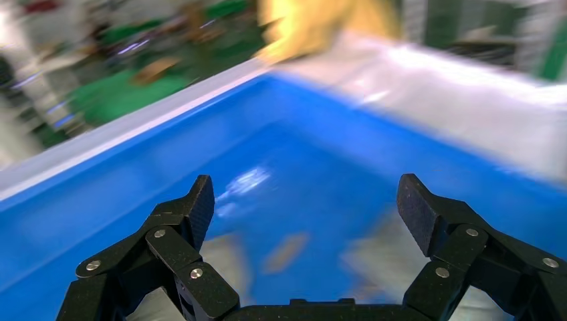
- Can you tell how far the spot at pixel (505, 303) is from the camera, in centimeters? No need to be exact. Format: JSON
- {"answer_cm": 10}
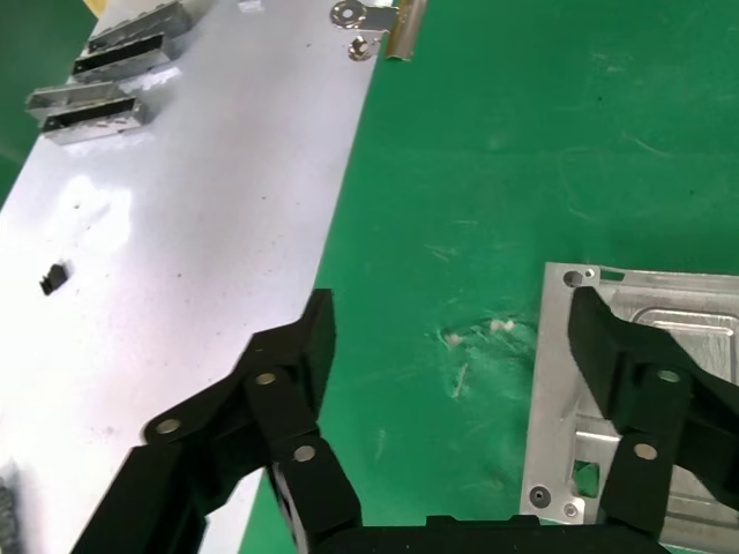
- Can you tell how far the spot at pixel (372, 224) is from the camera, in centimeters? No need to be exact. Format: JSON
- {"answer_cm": 22}
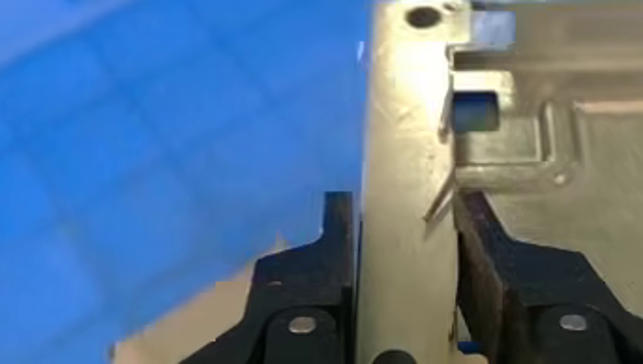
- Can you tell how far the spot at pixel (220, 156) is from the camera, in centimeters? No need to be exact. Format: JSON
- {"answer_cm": 25}
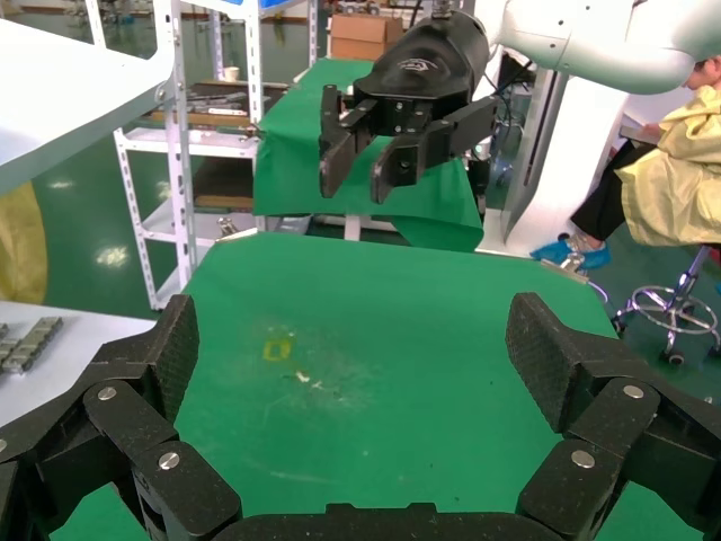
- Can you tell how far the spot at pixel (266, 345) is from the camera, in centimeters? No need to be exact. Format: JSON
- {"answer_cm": 75}
